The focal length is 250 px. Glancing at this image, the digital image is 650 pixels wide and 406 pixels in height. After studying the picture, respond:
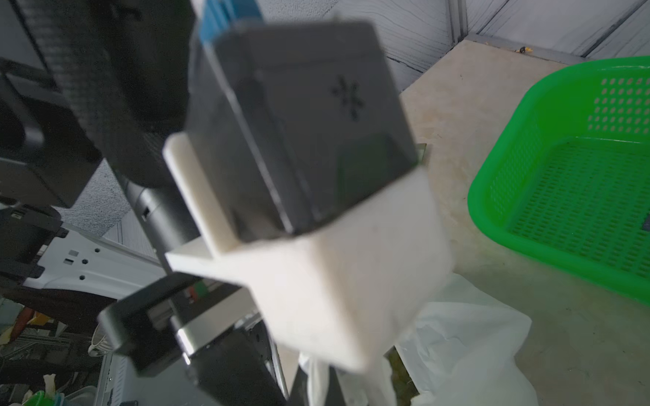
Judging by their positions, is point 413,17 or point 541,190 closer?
point 541,190

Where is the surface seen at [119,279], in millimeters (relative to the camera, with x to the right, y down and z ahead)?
(-267, 93, 308)

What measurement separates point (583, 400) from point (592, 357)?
0.042 meters

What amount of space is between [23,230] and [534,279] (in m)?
0.588

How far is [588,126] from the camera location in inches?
14.20

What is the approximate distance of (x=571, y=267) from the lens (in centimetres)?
24.3

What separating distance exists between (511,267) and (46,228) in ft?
1.849

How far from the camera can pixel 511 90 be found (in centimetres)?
48.2

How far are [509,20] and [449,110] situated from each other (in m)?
0.207

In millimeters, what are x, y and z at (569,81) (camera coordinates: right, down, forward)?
(313, -145, 336)

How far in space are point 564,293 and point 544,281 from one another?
2.0 cm

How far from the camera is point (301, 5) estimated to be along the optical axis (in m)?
0.503

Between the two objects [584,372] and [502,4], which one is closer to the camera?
[584,372]

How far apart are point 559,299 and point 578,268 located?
0.090m

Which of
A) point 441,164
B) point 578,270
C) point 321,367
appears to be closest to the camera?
point 321,367

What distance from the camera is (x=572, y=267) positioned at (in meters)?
0.243

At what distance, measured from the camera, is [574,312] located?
0.950ft

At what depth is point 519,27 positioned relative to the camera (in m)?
0.527

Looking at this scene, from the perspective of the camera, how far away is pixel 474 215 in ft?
1.008

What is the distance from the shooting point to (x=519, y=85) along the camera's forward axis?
47.9cm

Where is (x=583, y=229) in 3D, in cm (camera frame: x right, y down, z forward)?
(32.6, 3.2, 32.2)

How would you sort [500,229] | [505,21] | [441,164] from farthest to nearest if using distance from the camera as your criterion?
1. [505,21]
2. [441,164]
3. [500,229]
